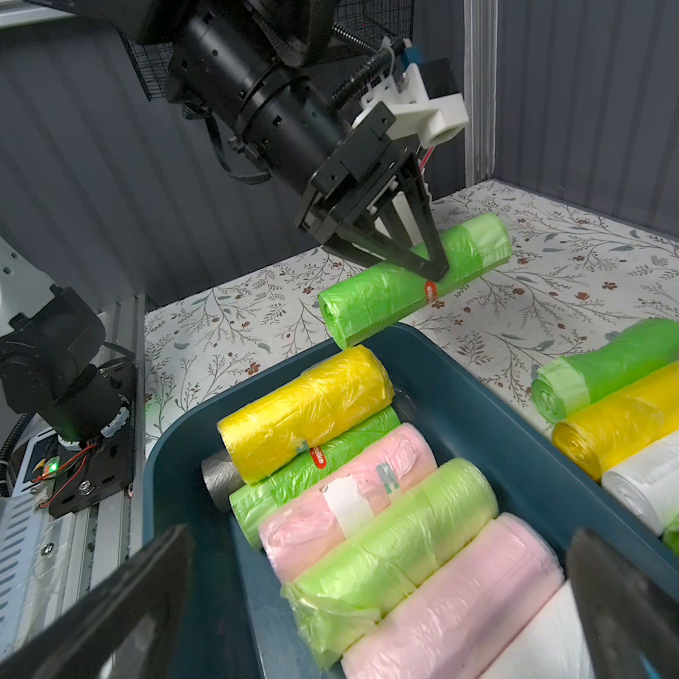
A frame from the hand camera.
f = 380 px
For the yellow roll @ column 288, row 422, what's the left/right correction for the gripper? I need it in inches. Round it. Close to 3 inches left.
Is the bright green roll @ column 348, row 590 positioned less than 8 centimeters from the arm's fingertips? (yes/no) no
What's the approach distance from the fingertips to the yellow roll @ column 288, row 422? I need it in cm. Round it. Close to 16 centimeters.
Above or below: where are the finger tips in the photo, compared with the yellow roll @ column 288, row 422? In the photo, the finger tips are below the yellow roll @ column 288, row 422.
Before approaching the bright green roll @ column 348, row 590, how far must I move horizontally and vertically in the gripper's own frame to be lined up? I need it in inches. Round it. You'd move 1 inch left and 5 inches down.
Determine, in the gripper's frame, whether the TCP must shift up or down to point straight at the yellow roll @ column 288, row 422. Go down.
